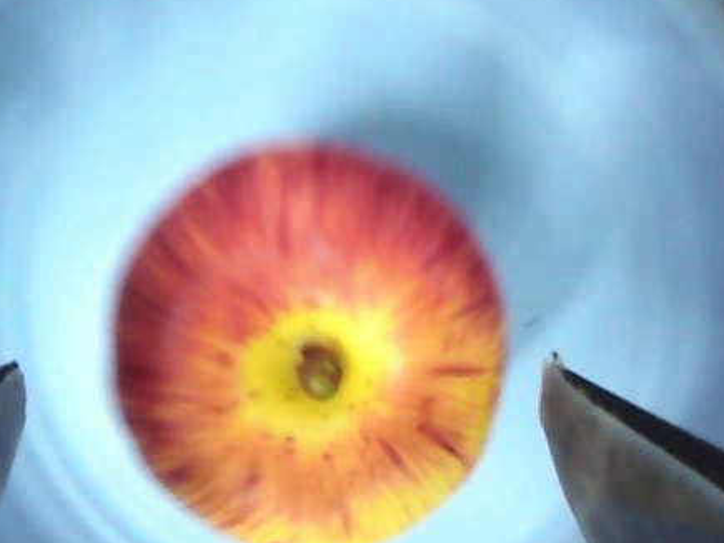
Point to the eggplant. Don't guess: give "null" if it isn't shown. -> null
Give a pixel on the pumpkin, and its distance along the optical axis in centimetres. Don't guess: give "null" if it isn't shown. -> null
